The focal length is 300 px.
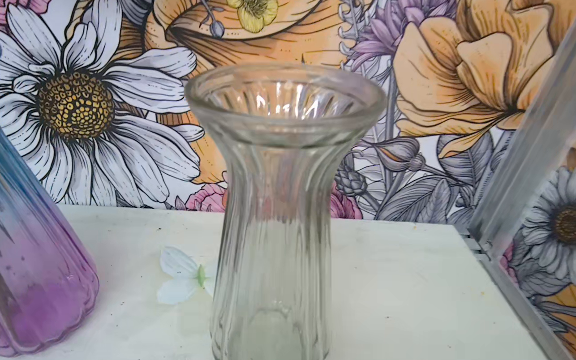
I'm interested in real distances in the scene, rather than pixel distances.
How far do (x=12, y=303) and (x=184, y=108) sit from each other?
0.838ft

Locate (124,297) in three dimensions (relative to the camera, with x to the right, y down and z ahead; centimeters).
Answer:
(-17.1, 11.5, 29.0)

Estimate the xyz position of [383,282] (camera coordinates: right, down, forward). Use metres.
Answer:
(0.106, 0.110, 0.342)

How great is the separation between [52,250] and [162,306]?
0.367 feet

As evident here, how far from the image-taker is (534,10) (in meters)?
0.348

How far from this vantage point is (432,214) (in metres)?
0.469

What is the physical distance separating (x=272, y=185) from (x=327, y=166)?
2.8cm

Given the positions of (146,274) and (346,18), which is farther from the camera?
(346,18)

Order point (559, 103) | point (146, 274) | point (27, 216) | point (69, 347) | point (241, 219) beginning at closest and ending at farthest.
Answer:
point (241, 219) < point (27, 216) < point (69, 347) < point (146, 274) < point (559, 103)

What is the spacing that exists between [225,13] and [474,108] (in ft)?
1.008

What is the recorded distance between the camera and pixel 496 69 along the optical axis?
0.374 m

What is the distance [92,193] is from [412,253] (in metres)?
0.460

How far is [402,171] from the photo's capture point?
0.431 meters

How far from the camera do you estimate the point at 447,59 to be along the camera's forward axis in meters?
0.366

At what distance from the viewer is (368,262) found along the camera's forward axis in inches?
14.45

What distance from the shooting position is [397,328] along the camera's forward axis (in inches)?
11.53

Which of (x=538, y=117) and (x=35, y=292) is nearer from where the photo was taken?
(x=35, y=292)

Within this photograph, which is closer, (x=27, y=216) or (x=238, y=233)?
(x=238, y=233)

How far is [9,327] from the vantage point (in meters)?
0.212

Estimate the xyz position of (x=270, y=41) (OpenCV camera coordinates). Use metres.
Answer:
(-0.022, -0.140, 0.349)

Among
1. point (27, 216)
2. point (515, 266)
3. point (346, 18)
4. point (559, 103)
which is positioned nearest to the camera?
point (27, 216)

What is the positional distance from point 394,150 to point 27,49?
0.461 metres

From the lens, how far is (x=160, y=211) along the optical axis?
41.3cm
